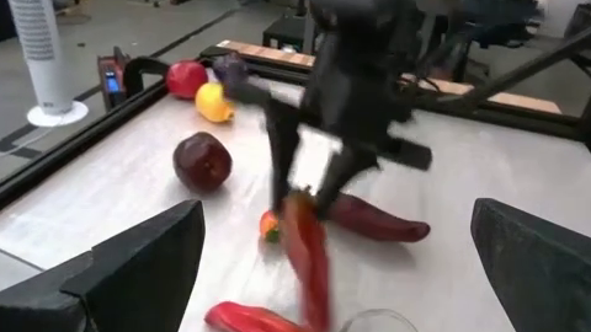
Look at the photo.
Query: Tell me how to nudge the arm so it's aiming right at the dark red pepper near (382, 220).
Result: 0.074 m right, 0.159 m down
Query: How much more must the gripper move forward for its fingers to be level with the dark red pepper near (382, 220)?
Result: 0.275 m
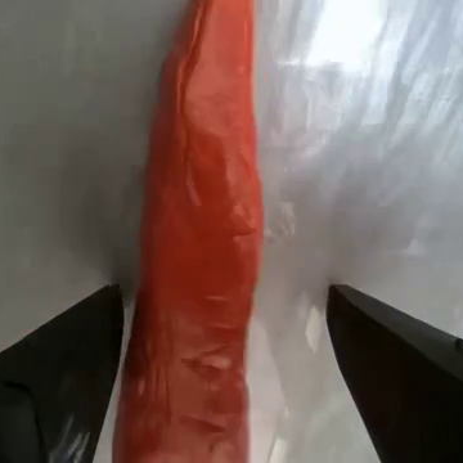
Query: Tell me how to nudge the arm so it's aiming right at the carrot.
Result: 0.006 m left, 0.021 m up
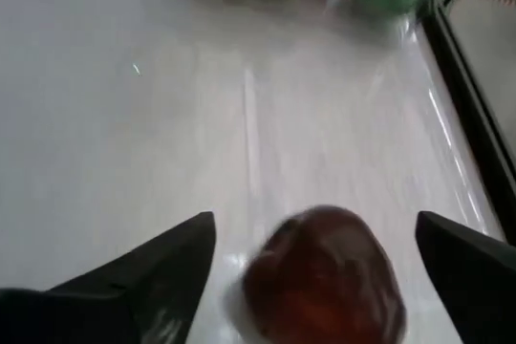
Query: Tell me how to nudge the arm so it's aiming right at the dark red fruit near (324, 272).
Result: 0.006 m right, 0.027 m down
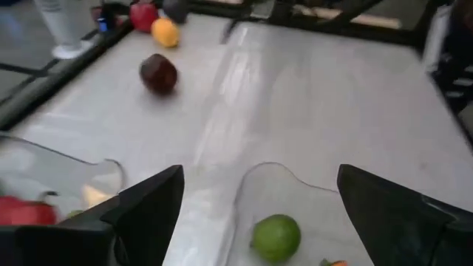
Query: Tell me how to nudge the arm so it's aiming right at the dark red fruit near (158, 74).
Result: 0.148 m left, 0.014 m up
